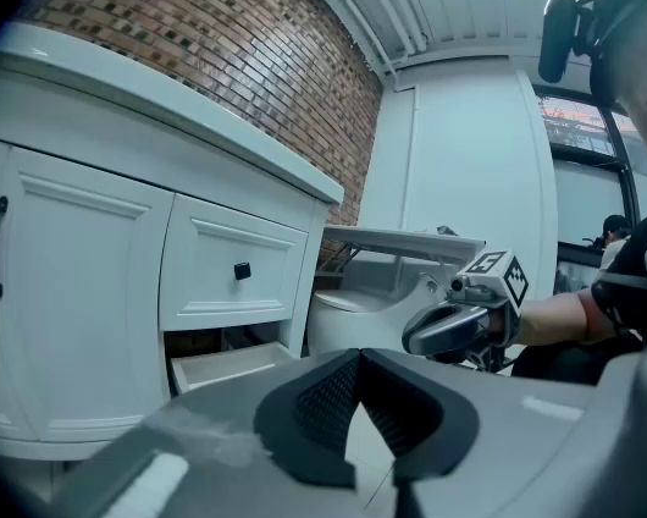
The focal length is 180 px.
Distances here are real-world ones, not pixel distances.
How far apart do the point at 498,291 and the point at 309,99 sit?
1213 millimetres

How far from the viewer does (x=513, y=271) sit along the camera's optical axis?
156 millimetres

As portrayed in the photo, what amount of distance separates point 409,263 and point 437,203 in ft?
1.423

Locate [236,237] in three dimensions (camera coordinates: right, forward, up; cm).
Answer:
(-16.2, 33.1, 3.8)

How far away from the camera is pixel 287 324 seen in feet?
1.516

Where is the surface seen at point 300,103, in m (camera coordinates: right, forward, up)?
(-0.149, 0.825, 0.843)

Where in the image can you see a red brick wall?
[200,48]

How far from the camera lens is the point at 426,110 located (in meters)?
1.078

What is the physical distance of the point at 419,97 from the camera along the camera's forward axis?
1.121 m

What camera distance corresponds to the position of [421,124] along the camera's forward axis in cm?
109.6

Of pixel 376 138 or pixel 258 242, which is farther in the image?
pixel 376 138

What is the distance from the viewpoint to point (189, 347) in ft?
2.021

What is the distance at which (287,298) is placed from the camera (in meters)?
0.440

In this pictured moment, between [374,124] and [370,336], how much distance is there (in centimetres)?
160.7

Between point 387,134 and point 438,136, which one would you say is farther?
point 387,134

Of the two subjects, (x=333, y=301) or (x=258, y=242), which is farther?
(x=333, y=301)

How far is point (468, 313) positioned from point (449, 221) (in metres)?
1.013

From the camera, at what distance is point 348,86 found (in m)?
1.036
